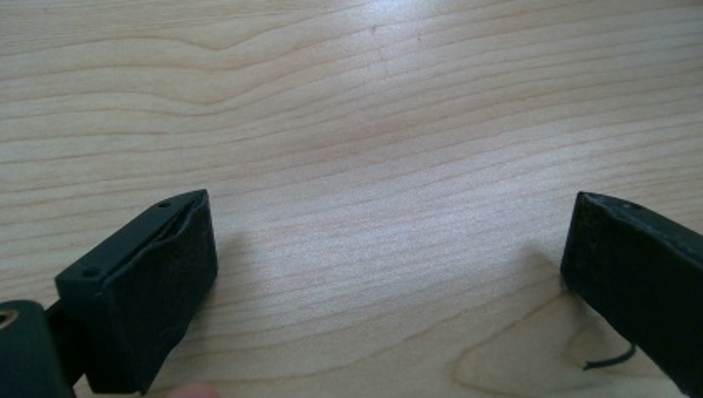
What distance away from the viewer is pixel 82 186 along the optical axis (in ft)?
0.351

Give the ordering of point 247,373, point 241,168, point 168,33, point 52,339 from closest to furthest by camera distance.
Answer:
point 52,339 → point 247,373 → point 241,168 → point 168,33

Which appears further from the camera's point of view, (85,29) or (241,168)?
(85,29)

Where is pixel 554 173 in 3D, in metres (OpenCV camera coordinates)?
(0.061, -0.008, 0.108)

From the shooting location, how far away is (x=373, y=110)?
0.118m

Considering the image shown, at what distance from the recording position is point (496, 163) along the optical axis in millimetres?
110

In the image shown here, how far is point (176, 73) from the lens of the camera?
0.408ft

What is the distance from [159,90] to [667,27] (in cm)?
18.4

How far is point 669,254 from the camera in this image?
6.1 centimetres

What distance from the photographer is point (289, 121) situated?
0.381 feet

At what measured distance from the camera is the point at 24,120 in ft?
0.383

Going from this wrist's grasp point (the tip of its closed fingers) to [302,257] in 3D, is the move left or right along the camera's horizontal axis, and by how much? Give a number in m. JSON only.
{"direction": "left", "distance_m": 0.023}

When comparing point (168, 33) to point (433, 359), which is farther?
point (168, 33)

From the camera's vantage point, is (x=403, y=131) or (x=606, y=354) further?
(x=403, y=131)

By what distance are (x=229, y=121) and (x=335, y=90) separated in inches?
1.43

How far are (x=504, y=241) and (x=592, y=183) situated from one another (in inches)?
1.36

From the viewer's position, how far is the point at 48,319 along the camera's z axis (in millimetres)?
55

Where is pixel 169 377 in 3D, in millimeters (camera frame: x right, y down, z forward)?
(-44, 43, 87)

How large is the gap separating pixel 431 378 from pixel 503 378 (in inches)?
0.68

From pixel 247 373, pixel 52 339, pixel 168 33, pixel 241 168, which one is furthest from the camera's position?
pixel 168 33

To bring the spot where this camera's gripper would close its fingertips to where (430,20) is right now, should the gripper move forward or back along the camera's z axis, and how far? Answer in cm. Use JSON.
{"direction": "forward", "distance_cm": 2.3}

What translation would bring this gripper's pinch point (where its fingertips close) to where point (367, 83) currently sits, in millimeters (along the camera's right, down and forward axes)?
(-5, -41, 11)

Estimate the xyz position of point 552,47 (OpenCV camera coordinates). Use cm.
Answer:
(7.3, -5.5, 12.9)

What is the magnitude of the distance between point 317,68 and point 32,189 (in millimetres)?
95

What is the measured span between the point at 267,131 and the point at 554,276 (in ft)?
0.306

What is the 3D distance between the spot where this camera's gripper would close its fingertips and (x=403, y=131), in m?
0.024

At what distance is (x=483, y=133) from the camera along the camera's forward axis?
0.114m
